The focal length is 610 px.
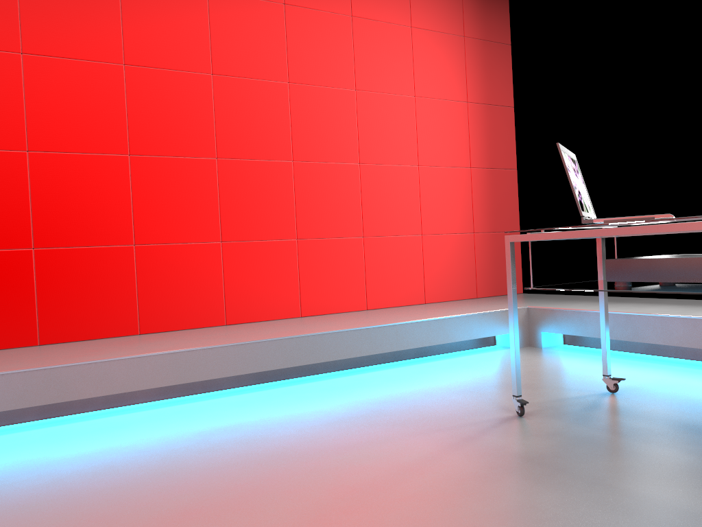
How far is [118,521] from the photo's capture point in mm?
1515

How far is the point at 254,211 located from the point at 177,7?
125cm

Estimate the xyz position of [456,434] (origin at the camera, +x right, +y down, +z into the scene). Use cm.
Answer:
(36, 59, 209)

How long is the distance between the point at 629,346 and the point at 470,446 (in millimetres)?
1915

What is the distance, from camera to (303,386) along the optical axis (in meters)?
2.99

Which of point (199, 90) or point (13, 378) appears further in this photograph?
point (199, 90)

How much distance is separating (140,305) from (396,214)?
184 cm

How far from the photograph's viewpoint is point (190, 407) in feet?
8.80

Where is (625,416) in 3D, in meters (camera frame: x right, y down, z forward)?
(0.99, 0.55, 2.20)

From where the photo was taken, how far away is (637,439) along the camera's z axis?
76.1 inches

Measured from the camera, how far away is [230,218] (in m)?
3.67

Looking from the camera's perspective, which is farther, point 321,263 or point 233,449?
point 321,263

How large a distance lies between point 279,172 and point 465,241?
1583mm

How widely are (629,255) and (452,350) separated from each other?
1.41 metres

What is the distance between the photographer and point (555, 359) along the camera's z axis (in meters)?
3.34

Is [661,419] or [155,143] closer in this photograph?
[661,419]

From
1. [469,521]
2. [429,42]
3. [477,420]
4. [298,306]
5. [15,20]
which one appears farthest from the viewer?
[429,42]

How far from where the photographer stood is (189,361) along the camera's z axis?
2.73m

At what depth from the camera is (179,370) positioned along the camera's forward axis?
2.70 metres

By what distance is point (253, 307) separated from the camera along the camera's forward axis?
3.73 meters

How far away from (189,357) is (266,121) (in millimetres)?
1696

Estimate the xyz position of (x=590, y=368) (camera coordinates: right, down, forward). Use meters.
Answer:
(1.21, 0.53, 3.07)

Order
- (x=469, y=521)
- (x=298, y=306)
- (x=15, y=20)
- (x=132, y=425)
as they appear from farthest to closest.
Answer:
(x=298, y=306), (x=15, y=20), (x=132, y=425), (x=469, y=521)
